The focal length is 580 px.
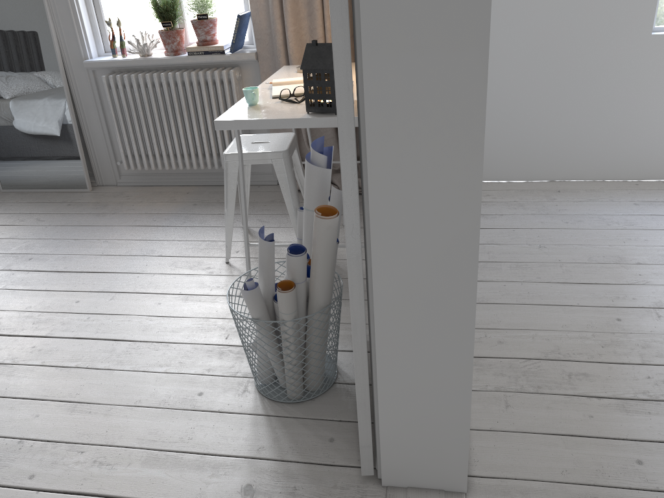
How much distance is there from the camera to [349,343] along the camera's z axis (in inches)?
84.1

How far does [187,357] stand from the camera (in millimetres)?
2135

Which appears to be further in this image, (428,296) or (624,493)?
(624,493)

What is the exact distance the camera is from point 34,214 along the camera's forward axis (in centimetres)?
352

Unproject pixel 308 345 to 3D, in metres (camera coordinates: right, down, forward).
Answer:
(-0.07, 0.30, 1.76)

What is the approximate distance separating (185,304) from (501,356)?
4.30 ft

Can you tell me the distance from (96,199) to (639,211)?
3.17m

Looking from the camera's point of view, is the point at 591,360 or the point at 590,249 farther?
the point at 590,249

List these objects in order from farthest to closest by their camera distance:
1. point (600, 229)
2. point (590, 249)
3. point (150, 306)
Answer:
1. point (600, 229)
2. point (590, 249)
3. point (150, 306)

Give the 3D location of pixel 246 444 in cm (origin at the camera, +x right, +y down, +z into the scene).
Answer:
(-26, 59, 173)

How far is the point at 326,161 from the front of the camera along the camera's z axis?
1.77 meters

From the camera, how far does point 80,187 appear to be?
382cm

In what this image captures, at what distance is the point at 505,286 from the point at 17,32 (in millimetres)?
3187

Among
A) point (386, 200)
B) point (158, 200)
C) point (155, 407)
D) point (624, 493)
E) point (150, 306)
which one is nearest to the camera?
point (386, 200)

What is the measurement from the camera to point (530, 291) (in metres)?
2.36

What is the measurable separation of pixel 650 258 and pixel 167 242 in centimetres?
232

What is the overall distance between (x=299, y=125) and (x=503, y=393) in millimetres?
1149

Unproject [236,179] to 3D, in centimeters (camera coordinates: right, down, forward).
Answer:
(-44, -31, 262)

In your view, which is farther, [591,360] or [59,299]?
[59,299]

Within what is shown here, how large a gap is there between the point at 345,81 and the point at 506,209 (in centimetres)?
221

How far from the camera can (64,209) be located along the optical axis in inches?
140

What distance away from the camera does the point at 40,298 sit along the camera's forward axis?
2.60 meters

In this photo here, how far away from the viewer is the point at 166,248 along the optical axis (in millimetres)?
2974
